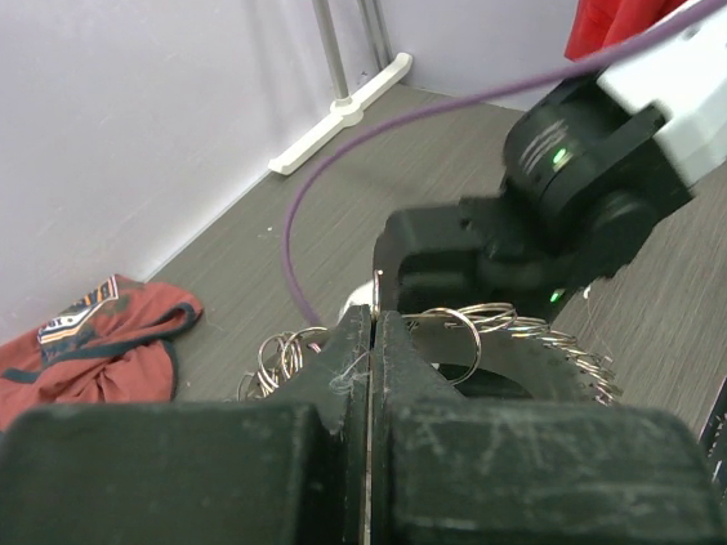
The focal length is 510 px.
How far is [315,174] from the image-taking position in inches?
31.66

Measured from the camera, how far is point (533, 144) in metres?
0.248

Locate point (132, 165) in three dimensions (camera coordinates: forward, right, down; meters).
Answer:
(0.717, -0.328, -0.152)

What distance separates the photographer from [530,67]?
31.69 inches

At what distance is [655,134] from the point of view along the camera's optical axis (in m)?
0.205

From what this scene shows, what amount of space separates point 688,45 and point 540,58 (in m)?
0.637

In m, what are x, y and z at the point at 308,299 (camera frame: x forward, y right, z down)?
(0.661, -0.071, 0.035)

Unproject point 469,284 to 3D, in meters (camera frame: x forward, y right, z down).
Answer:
(0.265, 0.056, 0.006)

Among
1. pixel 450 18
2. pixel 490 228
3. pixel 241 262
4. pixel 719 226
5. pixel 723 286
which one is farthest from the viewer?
pixel 450 18

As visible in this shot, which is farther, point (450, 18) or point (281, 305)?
point (450, 18)

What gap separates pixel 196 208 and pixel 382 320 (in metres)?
0.752

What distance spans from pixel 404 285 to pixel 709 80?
0.522 feet

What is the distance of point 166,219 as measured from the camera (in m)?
0.787

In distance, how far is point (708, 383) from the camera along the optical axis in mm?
465

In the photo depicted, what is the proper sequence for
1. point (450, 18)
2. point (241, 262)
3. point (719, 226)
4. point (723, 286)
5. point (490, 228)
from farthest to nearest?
1. point (450, 18)
2. point (241, 262)
3. point (719, 226)
4. point (723, 286)
5. point (490, 228)

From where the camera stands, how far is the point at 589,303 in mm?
549

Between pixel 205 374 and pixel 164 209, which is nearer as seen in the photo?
pixel 205 374

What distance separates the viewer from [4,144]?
0.595 metres

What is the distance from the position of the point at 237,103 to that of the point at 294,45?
0.475ft

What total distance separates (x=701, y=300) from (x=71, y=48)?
30.59 inches

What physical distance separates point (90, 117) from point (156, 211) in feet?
0.537

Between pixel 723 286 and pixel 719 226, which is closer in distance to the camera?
pixel 723 286

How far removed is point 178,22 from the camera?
2.259 ft
